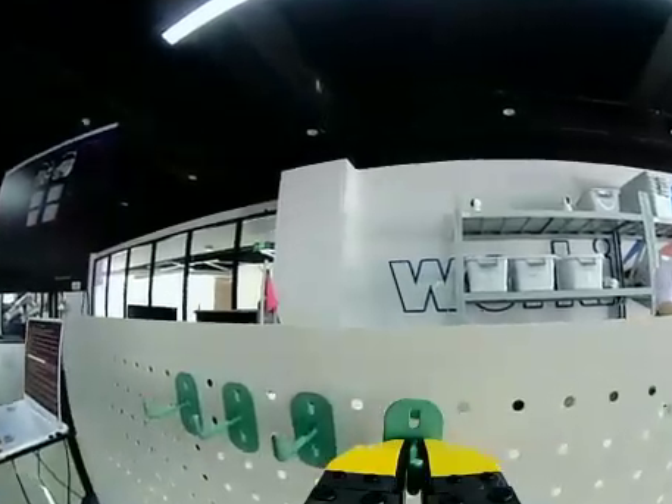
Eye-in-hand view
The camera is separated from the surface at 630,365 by 0.09m.
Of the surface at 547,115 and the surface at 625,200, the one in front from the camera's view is the surface at 625,200.
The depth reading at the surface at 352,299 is 2.70m.
